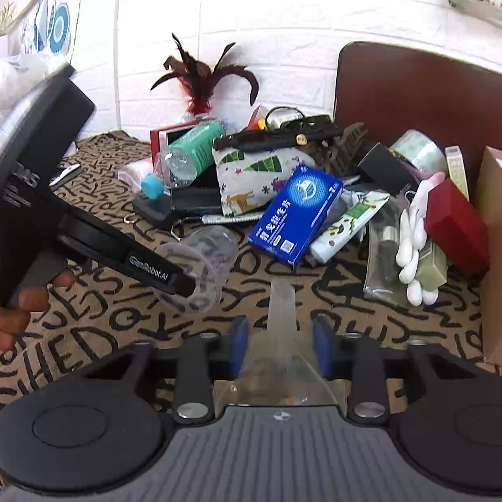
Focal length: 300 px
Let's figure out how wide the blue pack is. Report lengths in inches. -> about 2 in
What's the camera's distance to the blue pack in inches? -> about 12 in
